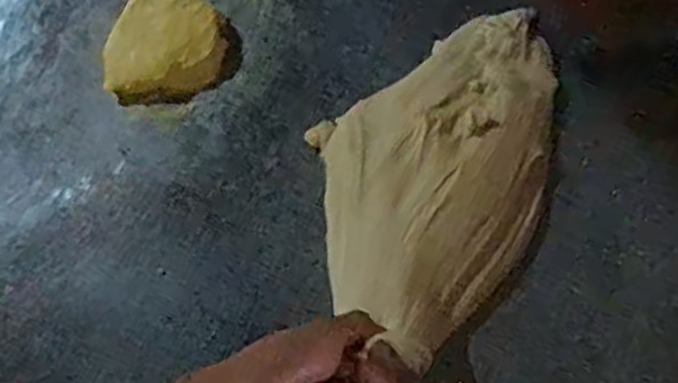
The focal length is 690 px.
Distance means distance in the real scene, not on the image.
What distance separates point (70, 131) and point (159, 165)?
0.079 meters

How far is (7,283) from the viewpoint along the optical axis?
1.688 ft

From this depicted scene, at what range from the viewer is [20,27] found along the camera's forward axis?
56.2 centimetres

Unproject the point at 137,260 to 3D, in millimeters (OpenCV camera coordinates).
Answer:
(-154, 53, 524)

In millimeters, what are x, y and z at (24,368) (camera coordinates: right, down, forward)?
(-234, 131, 505)

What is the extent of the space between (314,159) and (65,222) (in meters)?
0.202

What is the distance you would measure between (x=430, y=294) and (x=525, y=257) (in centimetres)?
9.3

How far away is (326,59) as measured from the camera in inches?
23.47

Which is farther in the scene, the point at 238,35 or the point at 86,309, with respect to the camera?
the point at 238,35

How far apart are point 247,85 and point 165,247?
0.149 metres

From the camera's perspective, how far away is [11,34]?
560 millimetres

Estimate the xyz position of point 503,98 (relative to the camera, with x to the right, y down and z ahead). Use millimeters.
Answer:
(131, -75, 563)

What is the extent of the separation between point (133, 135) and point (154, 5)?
10.8 cm

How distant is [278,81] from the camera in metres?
0.577

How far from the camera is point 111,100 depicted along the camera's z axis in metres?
0.555

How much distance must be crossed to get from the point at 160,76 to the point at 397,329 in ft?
0.893

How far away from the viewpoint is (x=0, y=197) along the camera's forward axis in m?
0.529

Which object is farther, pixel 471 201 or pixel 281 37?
pixel 281 37

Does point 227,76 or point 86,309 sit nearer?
point 86,309

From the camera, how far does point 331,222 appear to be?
1.751 feet

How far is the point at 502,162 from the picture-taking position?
543 mm
